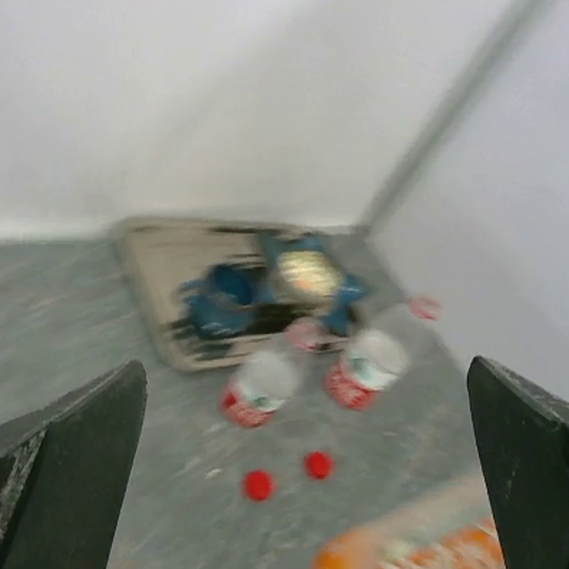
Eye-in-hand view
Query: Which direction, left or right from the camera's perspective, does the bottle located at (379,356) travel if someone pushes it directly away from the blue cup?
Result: right
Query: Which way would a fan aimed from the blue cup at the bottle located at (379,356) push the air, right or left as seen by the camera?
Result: right
